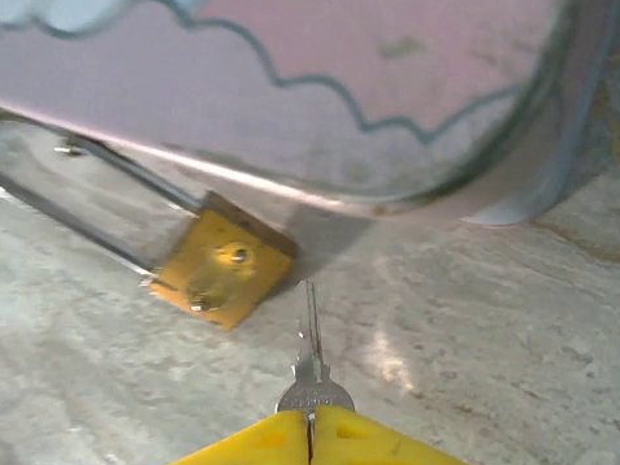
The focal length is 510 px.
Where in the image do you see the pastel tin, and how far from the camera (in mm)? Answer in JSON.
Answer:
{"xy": [407, 62], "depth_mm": 40}

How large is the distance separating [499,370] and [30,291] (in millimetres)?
162

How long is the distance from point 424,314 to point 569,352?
0.098 ft

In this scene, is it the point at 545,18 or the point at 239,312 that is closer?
the point at 545,18

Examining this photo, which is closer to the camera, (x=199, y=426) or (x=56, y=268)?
(x=199, y=426)

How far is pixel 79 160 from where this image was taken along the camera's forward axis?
17.3cm

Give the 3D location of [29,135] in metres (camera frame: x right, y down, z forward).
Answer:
(-0.104, -0.036, 0.187)

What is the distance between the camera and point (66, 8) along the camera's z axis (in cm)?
6.2

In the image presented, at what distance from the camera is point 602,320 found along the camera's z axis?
0.318 ft

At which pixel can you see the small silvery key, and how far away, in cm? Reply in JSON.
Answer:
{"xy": [308, 348], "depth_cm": 12.6}

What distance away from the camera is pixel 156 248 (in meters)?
0.154

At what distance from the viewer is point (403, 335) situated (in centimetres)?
11.6

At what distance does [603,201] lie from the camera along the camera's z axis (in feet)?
0.321

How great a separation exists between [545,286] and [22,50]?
99 mm

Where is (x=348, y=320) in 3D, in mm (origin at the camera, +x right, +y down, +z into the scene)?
(9, 21, 122)

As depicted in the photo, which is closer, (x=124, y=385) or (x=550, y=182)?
(x=550, y=182)

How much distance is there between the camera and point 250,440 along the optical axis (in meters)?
0.078

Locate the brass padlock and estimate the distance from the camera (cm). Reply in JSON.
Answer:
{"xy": [222, 273], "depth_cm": 11.9}

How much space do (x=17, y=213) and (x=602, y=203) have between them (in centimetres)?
19.0

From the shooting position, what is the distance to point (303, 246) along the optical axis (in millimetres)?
129
